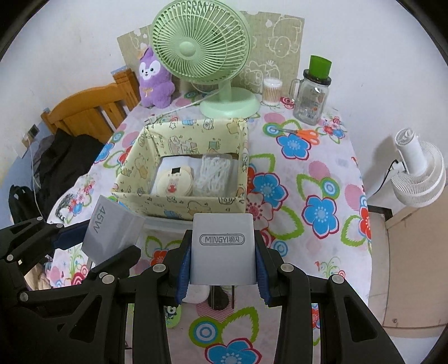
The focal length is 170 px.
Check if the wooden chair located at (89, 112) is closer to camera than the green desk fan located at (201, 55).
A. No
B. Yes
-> A
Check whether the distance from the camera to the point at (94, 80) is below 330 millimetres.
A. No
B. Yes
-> A
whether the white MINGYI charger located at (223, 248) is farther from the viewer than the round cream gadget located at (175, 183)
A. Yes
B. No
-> B
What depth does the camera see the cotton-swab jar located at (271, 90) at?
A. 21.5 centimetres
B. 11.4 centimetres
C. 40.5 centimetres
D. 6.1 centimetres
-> C
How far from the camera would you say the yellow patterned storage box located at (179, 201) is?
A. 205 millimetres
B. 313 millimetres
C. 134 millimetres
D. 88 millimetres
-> A
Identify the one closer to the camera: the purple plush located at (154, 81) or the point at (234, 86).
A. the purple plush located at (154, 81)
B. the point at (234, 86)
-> A
